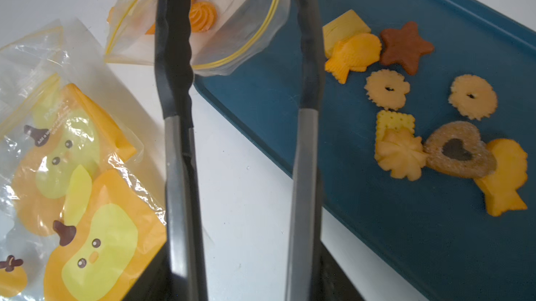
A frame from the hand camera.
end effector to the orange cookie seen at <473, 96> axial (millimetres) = 165
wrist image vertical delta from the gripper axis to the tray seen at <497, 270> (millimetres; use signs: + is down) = 111
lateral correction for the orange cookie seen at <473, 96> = right
